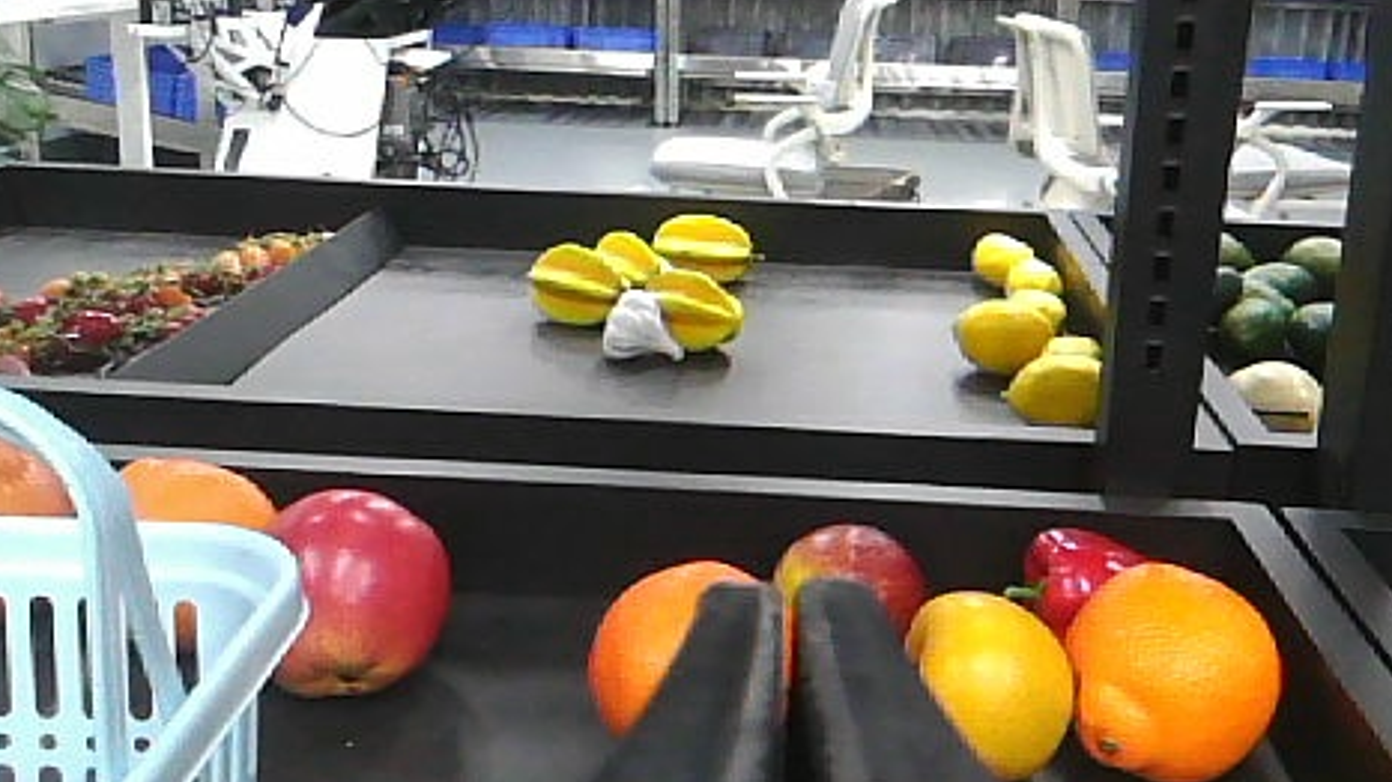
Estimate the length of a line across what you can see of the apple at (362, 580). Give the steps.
True size: about 9.4 cm
Endpoints: (357, 491), (369, 691)
Size in the image = sqrt((369 - 357)^2 + (691 - 491)^2) = 200 px
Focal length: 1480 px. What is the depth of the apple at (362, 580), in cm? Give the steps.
Depth = focal length * true size / size in the image = 1480 * 9.4 / 200 = 69.6 cm
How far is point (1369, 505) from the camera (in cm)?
82.7
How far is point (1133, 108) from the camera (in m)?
0.800
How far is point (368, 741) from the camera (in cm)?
68.3
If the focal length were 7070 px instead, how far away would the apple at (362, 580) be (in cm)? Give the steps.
Depth = focal length * true size / size in the image = 7070 * 9.4 / 200 = 332.3 cm
